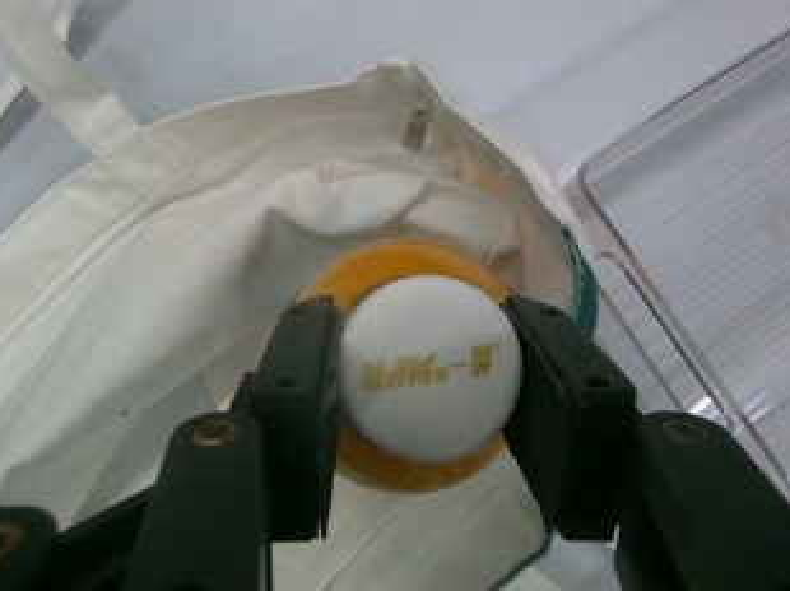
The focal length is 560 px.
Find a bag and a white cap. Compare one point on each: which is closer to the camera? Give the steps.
Bag: at (90, 337), depth ≈ 19.0 cm
White cap: at (429, 340), depth ≈ 8.9 cm
Depths: 8.9 < 19.0
Answer: white cap
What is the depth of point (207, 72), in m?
0.289
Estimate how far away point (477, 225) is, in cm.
22.6
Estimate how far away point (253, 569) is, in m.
0.049
